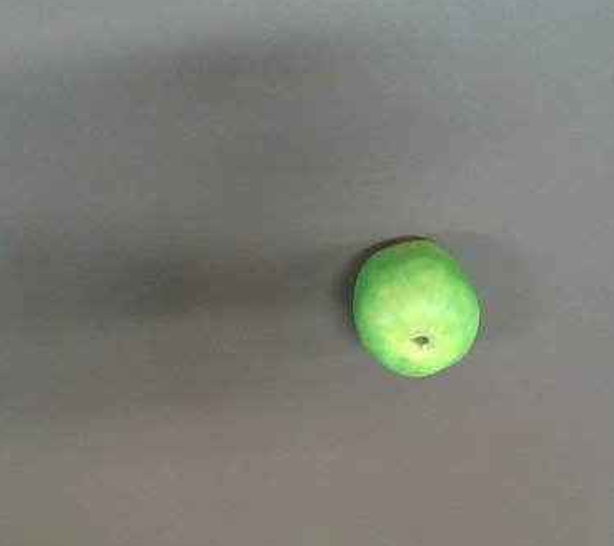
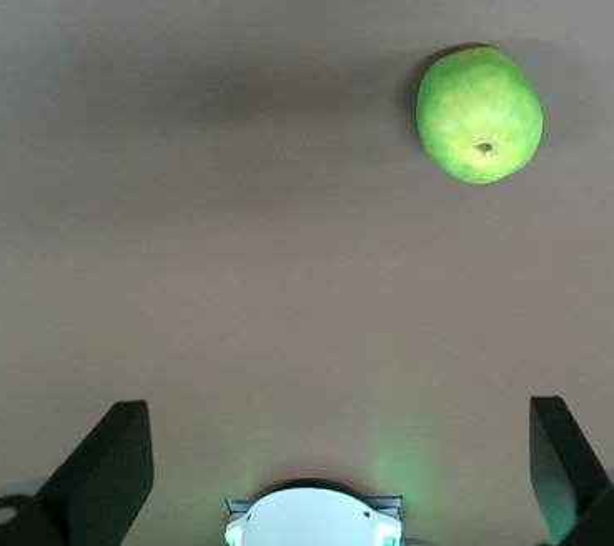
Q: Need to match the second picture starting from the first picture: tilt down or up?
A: down
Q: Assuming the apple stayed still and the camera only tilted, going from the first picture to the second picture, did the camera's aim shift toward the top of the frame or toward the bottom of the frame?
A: toward the bottom of the frame
